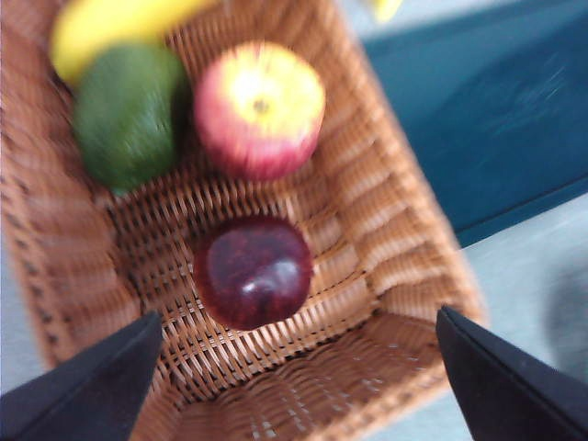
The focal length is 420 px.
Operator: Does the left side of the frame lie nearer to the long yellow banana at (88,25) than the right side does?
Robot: Yes
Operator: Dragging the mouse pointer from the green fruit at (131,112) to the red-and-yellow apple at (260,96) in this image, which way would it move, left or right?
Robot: Right
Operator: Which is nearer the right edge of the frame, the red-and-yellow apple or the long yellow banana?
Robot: The red-and-yellow apple
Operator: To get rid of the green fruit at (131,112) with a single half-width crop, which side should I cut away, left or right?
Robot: Left
